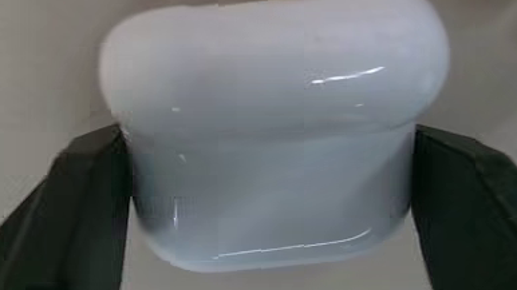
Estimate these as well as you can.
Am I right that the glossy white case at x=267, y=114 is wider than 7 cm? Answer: No
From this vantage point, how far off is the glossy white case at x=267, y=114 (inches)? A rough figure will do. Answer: I'd estimate 3 in.
